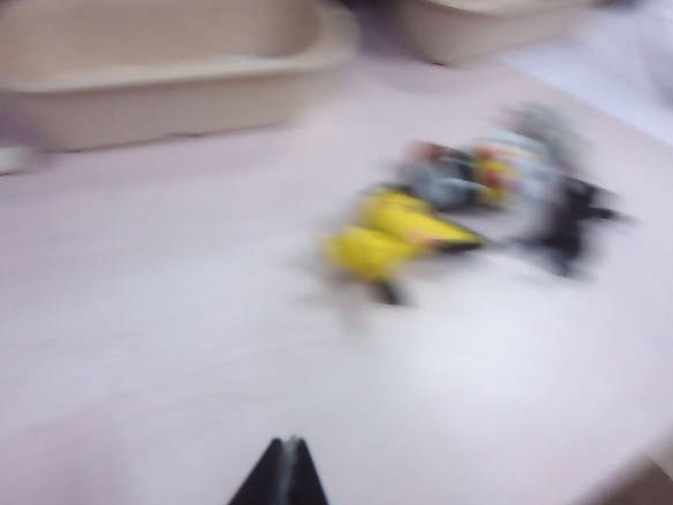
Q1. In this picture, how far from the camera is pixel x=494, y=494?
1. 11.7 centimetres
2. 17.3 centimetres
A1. 2. 17.3 centimetres

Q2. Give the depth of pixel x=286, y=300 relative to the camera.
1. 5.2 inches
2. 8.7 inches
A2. 2. 8.7 inches

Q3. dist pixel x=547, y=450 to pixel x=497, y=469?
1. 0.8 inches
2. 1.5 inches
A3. 1. 0.8 inches

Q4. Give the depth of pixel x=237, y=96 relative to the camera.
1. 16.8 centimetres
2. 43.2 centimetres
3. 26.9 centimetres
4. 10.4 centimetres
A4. 3. 26.9 centimetres

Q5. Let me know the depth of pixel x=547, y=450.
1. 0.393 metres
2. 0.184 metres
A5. 2. 0.184 metres

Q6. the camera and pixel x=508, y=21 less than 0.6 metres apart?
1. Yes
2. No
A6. 1. Yes

